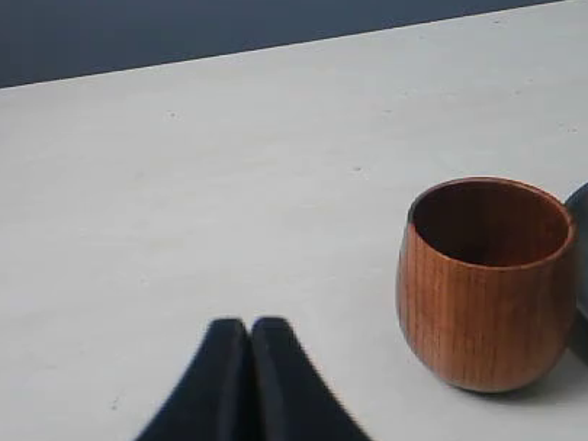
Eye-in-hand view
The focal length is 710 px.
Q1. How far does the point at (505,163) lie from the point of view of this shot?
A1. Approx. 495 millimetres.

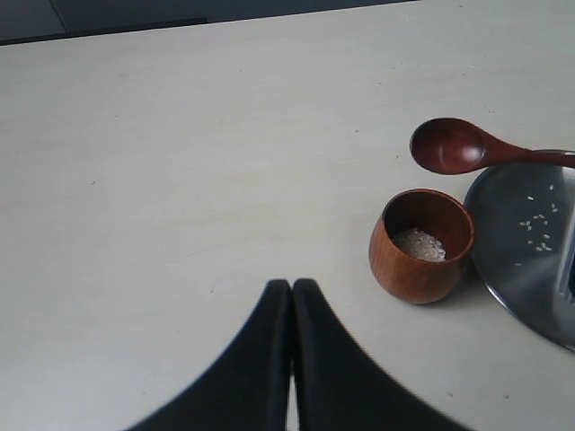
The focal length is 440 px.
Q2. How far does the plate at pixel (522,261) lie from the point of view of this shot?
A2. Approx. 394 millimetres.

